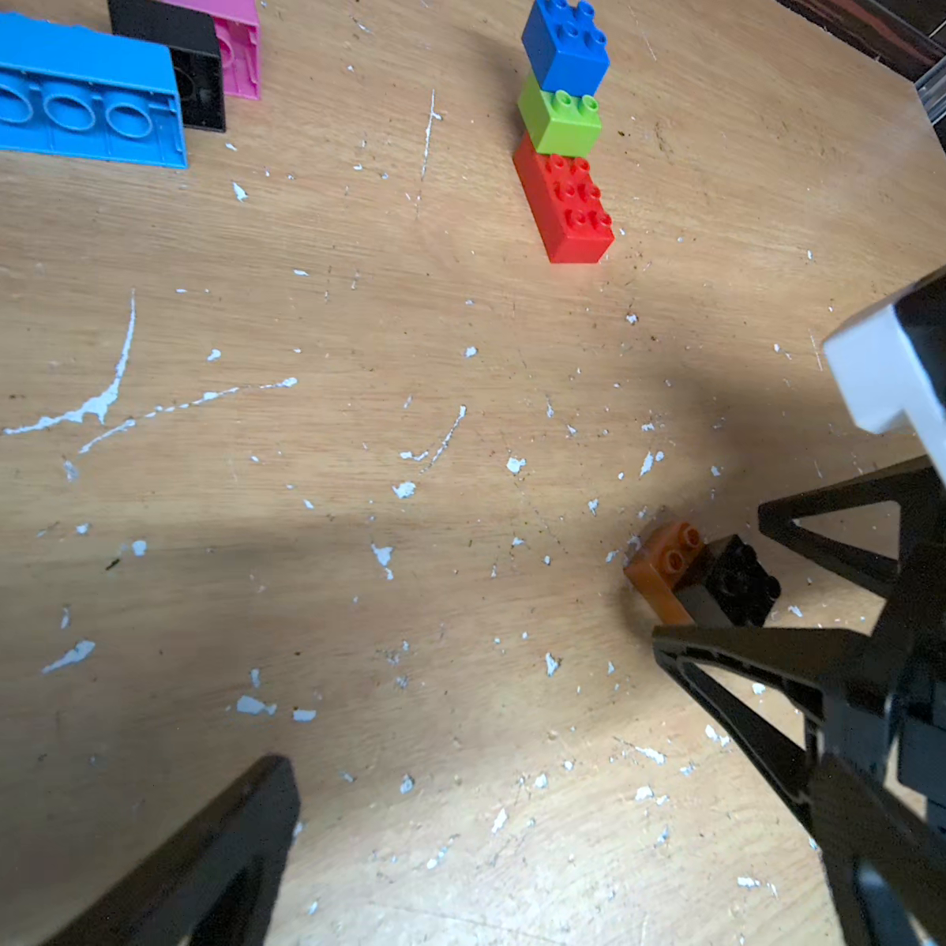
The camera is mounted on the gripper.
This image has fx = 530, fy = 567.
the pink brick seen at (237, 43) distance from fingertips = 269 millimetres
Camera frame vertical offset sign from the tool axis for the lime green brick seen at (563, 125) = up
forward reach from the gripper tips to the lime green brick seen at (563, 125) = 247 millimetres
